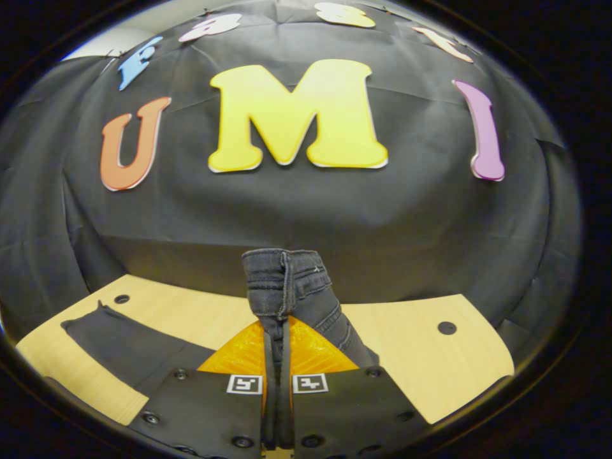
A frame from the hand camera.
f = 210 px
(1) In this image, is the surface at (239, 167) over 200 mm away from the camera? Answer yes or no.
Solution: yes
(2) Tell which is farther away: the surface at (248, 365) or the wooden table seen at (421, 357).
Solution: the wooden table seen at (421, 357)
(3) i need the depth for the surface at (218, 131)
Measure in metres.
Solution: ~0.427 m
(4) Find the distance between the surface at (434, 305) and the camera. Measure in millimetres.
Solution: ~478 mm
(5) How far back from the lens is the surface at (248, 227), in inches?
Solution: ~19.3 in
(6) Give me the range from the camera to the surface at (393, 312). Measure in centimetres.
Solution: ~47.4 cm
